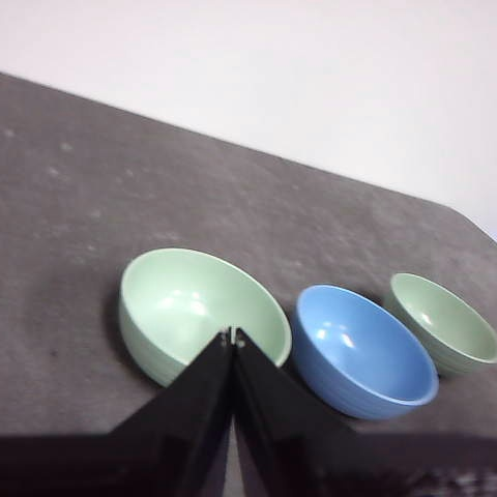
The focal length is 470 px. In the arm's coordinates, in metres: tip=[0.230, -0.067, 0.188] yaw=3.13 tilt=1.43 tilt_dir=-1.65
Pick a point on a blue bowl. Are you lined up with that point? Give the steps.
Blue bowl: pixel (366, 351)
Where the gripper would land, going straight down: below the image
Error right in the image: about 0.215 m
Error up in the image: about 0.254 m
Image right, in the arm's axes = (cos(yaw), sin(yaw)) = (cos(3.13), sin(3.13)) = (-1.000, 0.012)
Image up, in the arm's axes = (-sin(yaw), cos(yaw)) = (-0.012, -1.000)
Move = error right * image right + error up * image up = 0.215 * (-1.000, 0.012) + 0.254 * (-0.012, -1.000) = (-0.218, -0.251) m
New position = tip + move = (0.230, -0.067) + (-0.218, -0.251) = (0.012, -0.318) m
Distance to move = sqrt((-0.218)^2 + (-0.251)^2) = 0.332 m
Lined up (within 0.02 m)? 0.332 >= 0.02, so no
